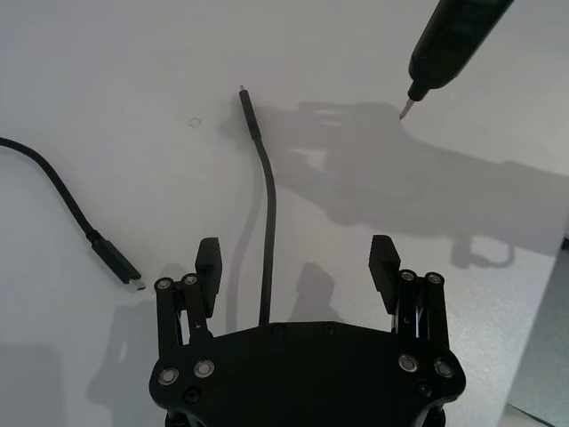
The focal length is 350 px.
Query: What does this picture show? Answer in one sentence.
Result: It shows a black gripper above a light surface with black cables and a dark, pointed tool nearby.
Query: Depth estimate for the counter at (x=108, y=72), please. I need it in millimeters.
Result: 230 mm.
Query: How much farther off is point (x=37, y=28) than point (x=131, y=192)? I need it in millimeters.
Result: 37 mm.
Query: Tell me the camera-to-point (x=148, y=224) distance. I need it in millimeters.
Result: 190 mm.
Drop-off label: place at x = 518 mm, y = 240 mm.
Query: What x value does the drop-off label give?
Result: 518 mm
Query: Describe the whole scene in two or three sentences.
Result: A black two-fingered gripper reaches over a pale, flat surface where dark cables with plug ends are lying. A dark tool with a thin pointed tip comes in from the upper right. Soft grey shadows fall across the surface.
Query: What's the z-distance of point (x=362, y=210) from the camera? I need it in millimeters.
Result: 227 mm.
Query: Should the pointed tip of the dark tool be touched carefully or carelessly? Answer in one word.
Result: Carefully
